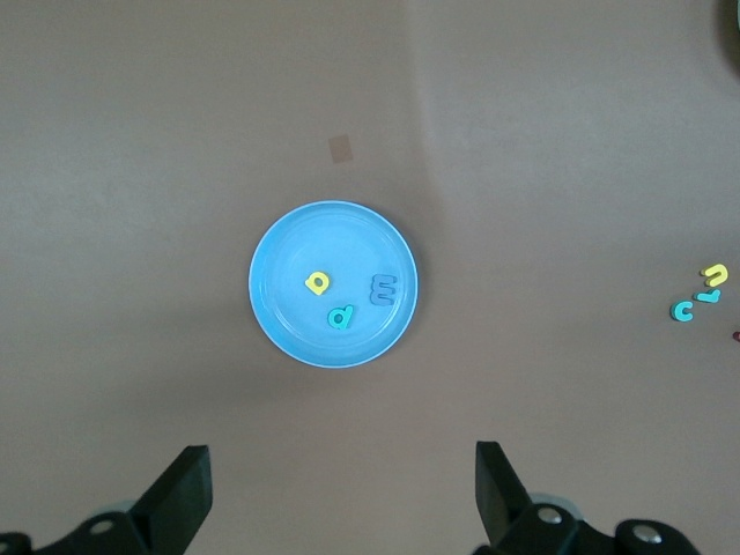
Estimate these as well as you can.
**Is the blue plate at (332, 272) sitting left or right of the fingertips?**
Left.

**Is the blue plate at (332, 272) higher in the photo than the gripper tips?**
Yes.

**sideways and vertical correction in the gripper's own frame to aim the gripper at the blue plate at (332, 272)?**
Left 4.0 centimeters, up 4.1 centimeters.

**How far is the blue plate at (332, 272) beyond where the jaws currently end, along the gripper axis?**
38.2 centimeters.

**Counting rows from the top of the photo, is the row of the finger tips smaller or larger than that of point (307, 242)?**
Larger.

